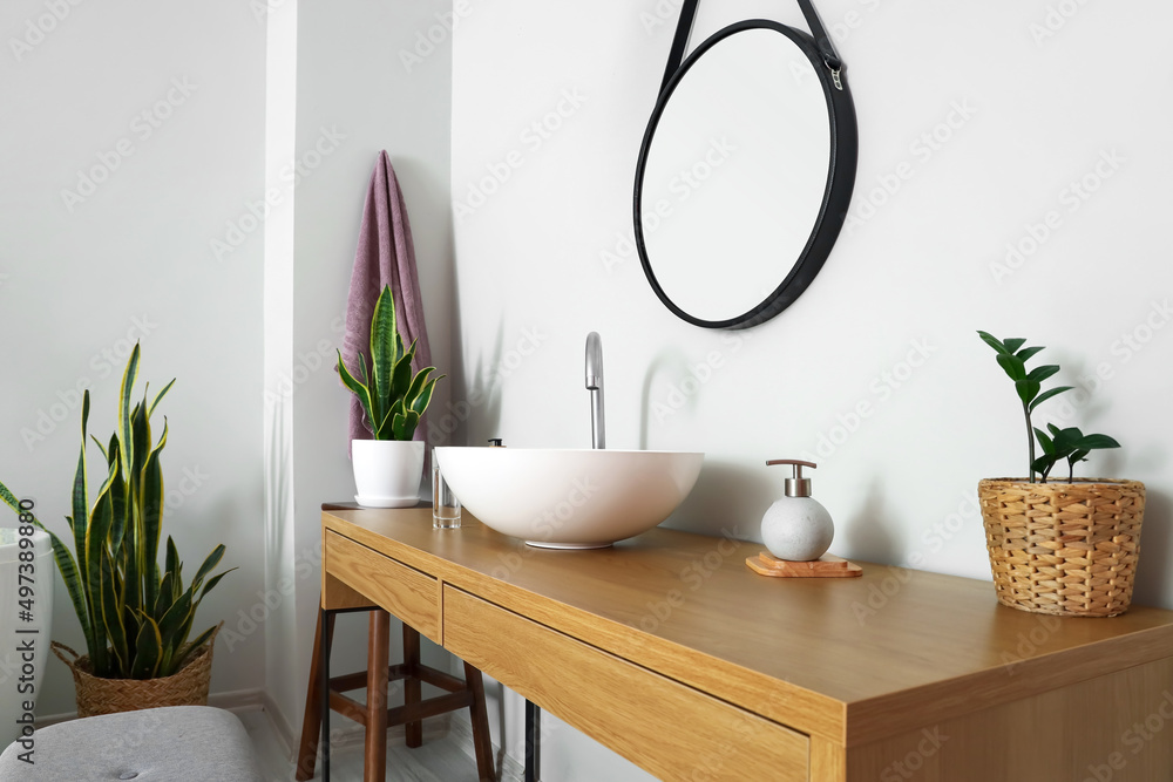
[INFO] width (the wicker basket planter at (x=1063, y=543)) (feet): 0.5
[INFO] width (the soap dispenser at (x=797, y=519)) (feet): 0.3
[INFO] the woven basket at (x=140, y=688) len (feet): 0.9
[INFO] the wooden tray at (x=804, y=568) actual length (feet): 0.5
[INFO] dist the woven basket at (x=140, y=688) to the pink towel at (x=378, y=272) (feet): 3.4
[INFO] camera range to the pink towel at (x=378, y=272) (feet): 8.1
[INFO] the soap dispenser at (x=797, y=519) longest visible dimension (feet): 0.4
[INFO] physical length of the glass tumbler at (x=442, y=500) (feet): 0.5
